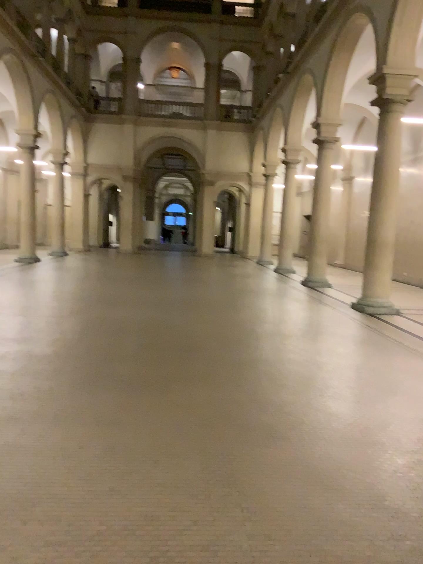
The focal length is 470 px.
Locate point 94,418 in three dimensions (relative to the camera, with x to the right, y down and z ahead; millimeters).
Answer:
(-885, 1090, 3574)

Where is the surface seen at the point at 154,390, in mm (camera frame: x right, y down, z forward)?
(-512, 1035, 4246)

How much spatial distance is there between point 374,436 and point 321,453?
578mm

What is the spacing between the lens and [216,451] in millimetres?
3148

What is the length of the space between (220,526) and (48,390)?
2278mm

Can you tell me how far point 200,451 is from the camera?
314 cm

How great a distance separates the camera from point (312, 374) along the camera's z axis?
488 centimetres

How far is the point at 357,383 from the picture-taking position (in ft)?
15.3

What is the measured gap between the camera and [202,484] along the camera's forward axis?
274 cm

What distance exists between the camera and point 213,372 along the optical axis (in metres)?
4.83

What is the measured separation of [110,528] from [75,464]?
0.67 metres

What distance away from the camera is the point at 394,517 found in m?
2.53

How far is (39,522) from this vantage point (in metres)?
2.35

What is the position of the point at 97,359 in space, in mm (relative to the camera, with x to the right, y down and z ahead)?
(-1211, 887, 4988)

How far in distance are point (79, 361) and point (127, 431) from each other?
1.71 metres

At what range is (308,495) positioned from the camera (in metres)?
2.69
